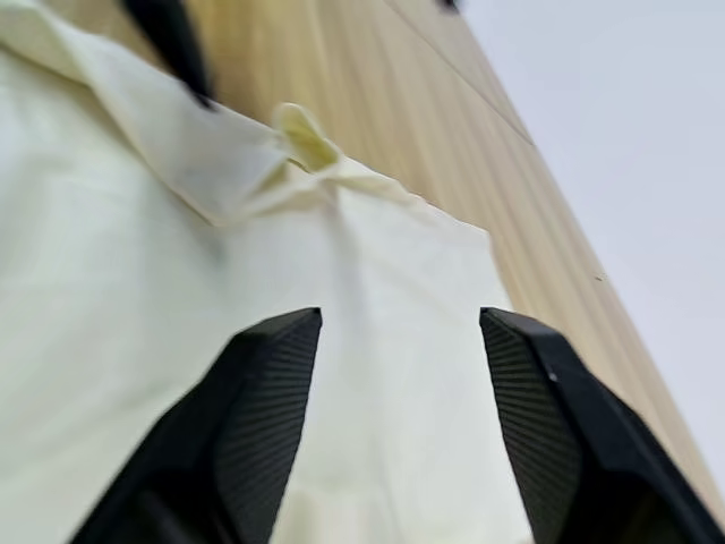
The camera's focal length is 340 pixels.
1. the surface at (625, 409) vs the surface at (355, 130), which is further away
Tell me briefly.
Probably the surface at (355, 130).
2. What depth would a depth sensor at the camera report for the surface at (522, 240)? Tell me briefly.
About 47.3 centimetres.
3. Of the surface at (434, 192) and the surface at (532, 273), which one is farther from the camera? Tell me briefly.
The surface at (532, 273), it's more distant.
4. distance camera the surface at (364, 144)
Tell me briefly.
That's 33.3 centimetres.
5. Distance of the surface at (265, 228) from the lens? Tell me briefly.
Depth: 21.1 centimetres.
